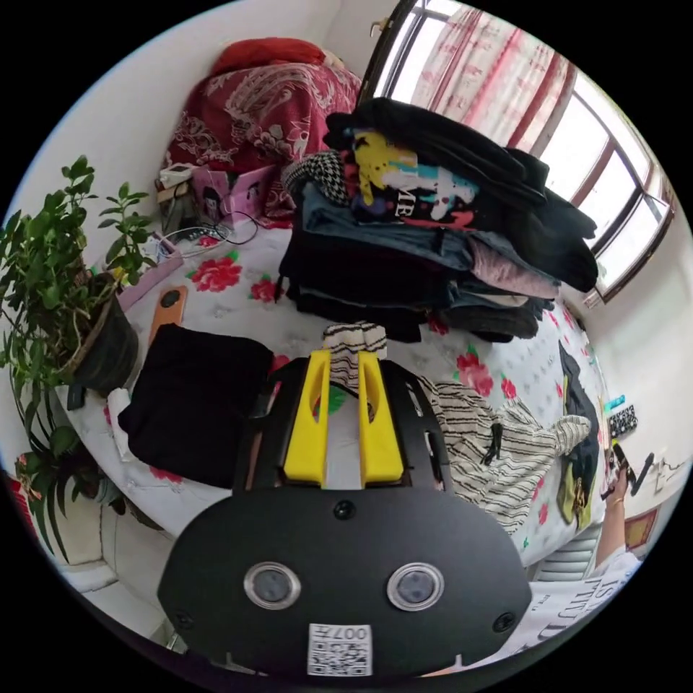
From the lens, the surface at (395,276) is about 33.1 cm away.
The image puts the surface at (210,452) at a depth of 24.1 cm.
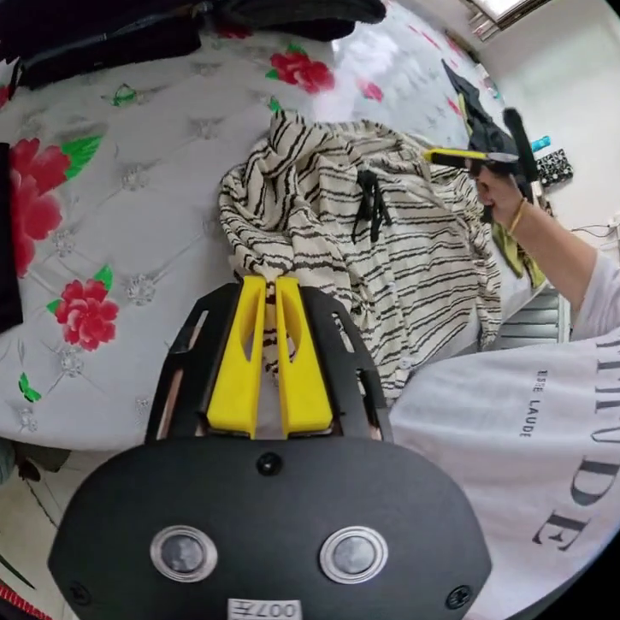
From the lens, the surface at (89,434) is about 17.2 cm away.
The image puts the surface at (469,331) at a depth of 44.2 cm.
